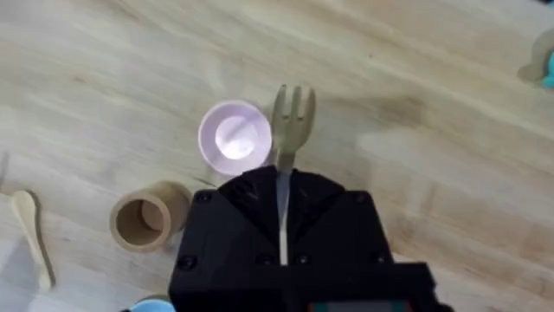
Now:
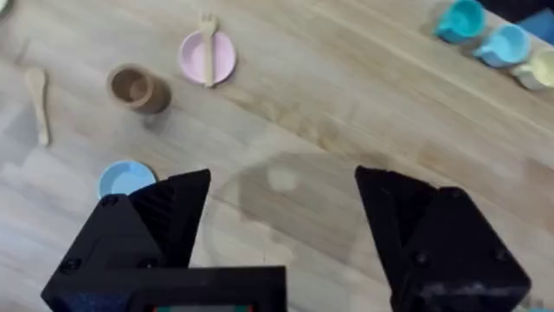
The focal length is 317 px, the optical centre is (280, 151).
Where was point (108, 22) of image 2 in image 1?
[101, 121]
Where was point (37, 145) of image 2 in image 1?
[38, 290]
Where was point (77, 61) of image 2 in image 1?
[70, 177]
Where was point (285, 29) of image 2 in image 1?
[330, 99]
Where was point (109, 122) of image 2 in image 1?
[121, 250]
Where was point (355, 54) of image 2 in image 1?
[427, 121]
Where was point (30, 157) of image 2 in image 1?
[33, 304]
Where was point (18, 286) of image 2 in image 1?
out of view
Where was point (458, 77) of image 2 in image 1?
out of view
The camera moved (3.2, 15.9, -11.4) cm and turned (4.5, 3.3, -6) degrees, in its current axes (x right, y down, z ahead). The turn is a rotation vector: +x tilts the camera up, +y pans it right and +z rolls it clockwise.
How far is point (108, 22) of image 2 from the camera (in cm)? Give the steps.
Match in image 1: (101, 121)
Lens distortion: small
Without the rotation = (101, 121) rotated by (-4.5, -3.3, 6) degrees = (80, 125)
Shift in y = 125 - 22 = 103 px
Pixels from centre = 125 - 151 = -26 px
Depth = (focal length * move down - pixels from centre * move ahead) / shift = (317 * 15.9 - (-26) * (-11.4)) / 103 = (5040.3 - 296.4) / 103 = 4743.9 / 103 = 46.1 cm
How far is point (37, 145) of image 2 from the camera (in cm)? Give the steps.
Match in image 1: (38, 290)
Lens distortion: small
Without the rotation = (38, 290) rotated by (-4.5, -3.3, 6) degrees = (-18, 299)
Shift in y = 299 - 145 = 154 px
Pixels from centre = 299 - 151 = 148 px
Depth = (focal length * move down - pixels from centre * move ahead) / shift = (317 * 15.9 - 148 * (-11.4)) / 154 = (5040.3 - (-1687.2)) / 154 = 6727.5 / 154 = 43.7 cm
